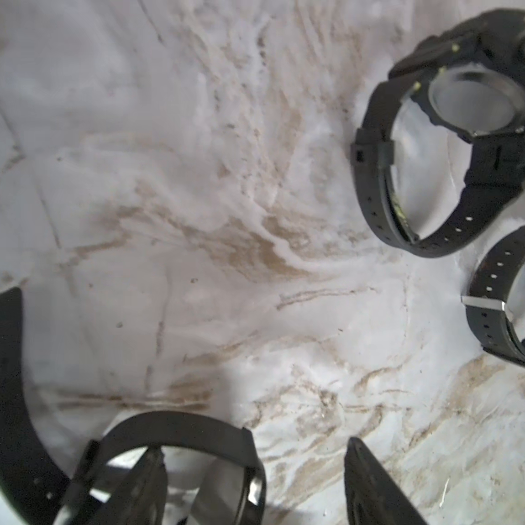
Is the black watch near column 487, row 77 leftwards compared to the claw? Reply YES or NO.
NO

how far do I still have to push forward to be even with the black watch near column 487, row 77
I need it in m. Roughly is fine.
0.07 m

